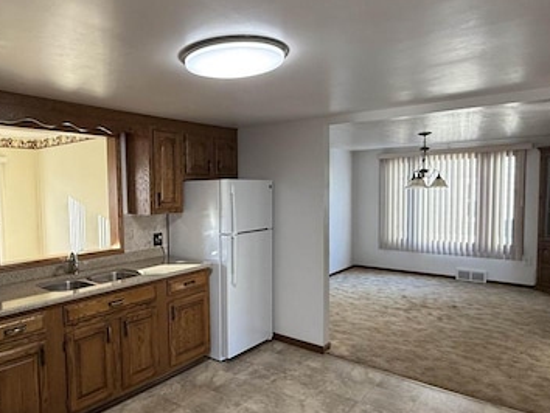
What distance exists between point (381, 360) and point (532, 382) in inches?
43.0

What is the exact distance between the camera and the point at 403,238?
7.87m

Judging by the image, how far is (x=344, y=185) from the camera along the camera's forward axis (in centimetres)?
795

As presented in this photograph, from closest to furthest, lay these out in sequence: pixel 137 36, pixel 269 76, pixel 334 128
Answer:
pixel 137 36 → pixel 269 76 → pixel 334 128

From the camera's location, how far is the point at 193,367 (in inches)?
140

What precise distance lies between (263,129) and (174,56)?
2.33 m

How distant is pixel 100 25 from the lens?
5.16ft

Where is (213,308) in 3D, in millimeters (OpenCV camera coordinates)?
(-570, 913, 3701)

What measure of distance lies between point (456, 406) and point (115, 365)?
95.9 inches

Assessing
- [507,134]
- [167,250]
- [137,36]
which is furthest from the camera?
[507,134]

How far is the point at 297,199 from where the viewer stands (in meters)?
4.13

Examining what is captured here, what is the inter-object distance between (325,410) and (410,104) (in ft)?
7.85

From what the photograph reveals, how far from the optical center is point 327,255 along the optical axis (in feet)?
13.3

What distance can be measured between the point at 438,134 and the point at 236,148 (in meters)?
2.70

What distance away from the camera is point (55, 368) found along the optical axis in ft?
7.91

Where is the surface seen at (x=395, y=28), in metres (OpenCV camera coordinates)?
(0.47, -0.72, 1.85)

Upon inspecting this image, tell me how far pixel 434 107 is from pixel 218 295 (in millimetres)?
2302

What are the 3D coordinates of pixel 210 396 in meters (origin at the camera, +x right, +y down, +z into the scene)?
(-0.50, 1.43, 3.08)

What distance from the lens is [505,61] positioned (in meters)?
2.45

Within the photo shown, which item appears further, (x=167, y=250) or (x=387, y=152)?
(x=387, y=152)

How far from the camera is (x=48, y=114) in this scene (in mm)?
2749

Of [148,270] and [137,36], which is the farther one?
[148,270]

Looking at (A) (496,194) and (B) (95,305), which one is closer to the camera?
(B) (95,305)
